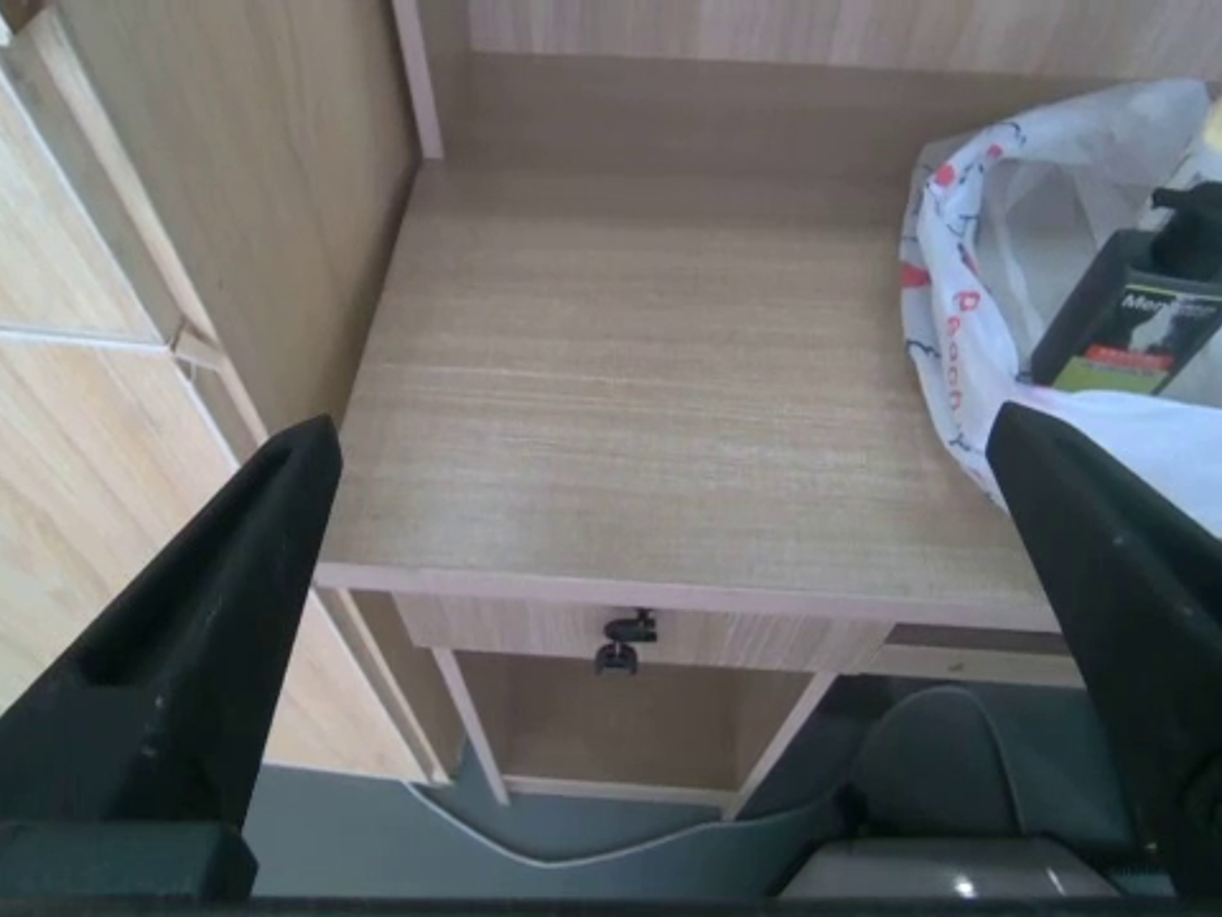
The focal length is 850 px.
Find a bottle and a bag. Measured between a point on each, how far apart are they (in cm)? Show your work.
Bottle: at (1157, 294), depth: about 40.5 cm
Bag: at (1027, 189), depth: about 56.4 cm
Offset across the image: about 10.7 cm
Depth offset = 56.4 - 40.5 = 15.9 cm
Distance = sqrt(offset across the image^2 + depth offset^2) = sqrt(10.7^2 + 15.9^2) = 19.2 cm
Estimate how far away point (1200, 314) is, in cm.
40.8
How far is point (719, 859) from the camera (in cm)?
99.2
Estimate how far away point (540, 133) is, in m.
0.615
